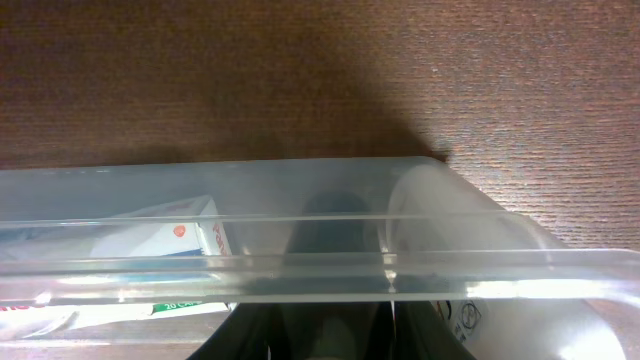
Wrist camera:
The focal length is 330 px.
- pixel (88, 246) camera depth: 13 cm
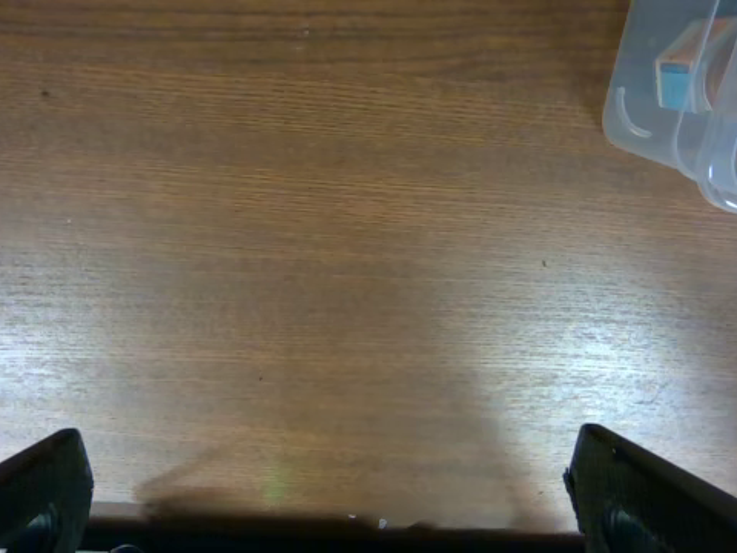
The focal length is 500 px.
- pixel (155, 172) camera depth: 26 cm
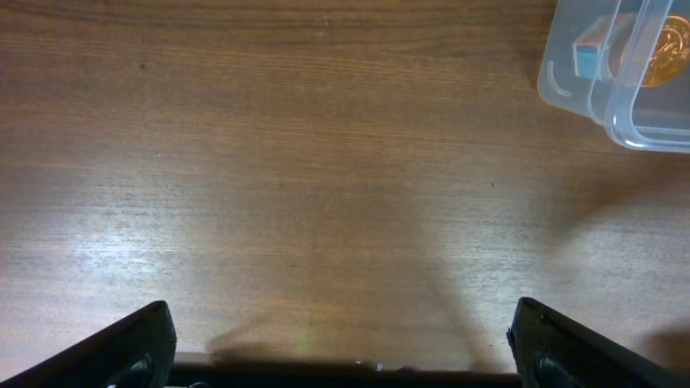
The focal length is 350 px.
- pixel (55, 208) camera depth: 29 cm
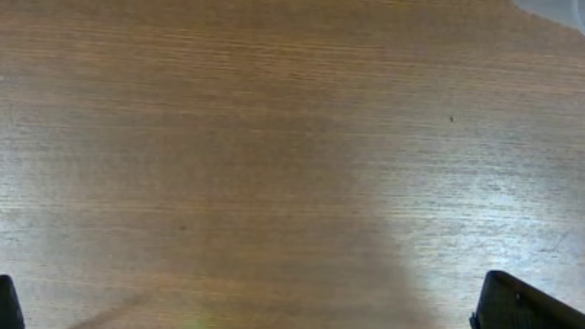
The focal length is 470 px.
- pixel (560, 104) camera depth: 29 cm
